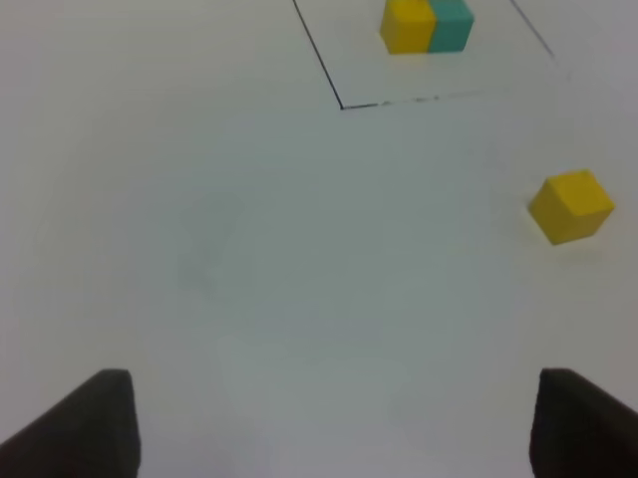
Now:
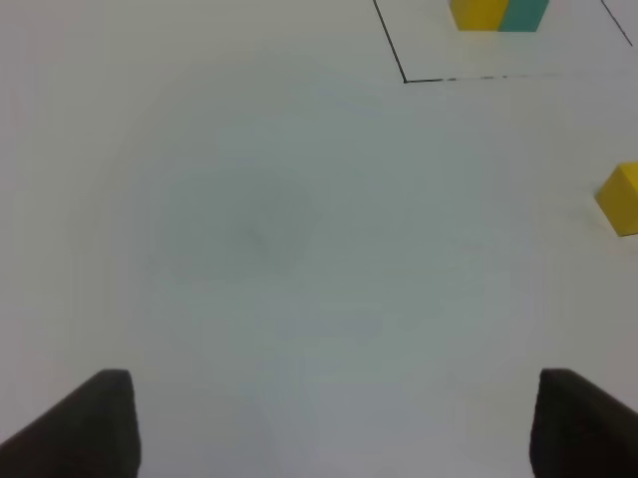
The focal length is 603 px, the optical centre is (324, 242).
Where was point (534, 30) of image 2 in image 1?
[462, 49]
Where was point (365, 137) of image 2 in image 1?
[307, 167]
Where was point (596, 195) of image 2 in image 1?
[529, 207]
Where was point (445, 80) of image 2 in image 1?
[380, 104]
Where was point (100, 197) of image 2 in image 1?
[44, 248]
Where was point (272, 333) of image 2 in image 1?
[228, 371]
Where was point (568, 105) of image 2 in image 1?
[498, 120]
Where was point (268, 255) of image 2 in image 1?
[219, 292]
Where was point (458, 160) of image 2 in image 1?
[397, 183]
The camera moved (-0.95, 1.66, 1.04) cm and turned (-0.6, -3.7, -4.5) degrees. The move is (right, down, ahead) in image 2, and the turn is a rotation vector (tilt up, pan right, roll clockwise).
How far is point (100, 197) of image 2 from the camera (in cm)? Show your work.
Same point in image 1: (44, 248)
Lens distortion: small
Without the rotation = (44, 248) rotated by (0.6, 3.7, 4.5) degrees = (91, 222)
Disparity in y = 222 − 197 = 25 px
Pixels from centre = 222 − 242 = -20 px
Depth = (focal length × move down − pixels from centre × move ahead) / disparity = (603 × 1.66 − (-20) × 1.04) / 25 = (1000.98 − (-20.8)) / 25 = 1021.78 / 25 = 40.9 cm
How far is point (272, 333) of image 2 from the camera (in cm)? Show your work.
Same point in image 1: (228, 371)
Lens distortion: small
Without the rotation = (228, 371) rotated by (0.6, 3.7, 4.5) degrees = (258, 357)
Disparity in y = 357 − 333 = 24 px
Pixels from centre = 357 − 242 = 115 px
Depth = (focal length × move down − pixels from centre × move ahead) / disparity = (603 × 1.66 − 115 × 1.04) / 24 = (1000.98 − 119.6) / 24 = 881.38 / 24 = 36.7 cm
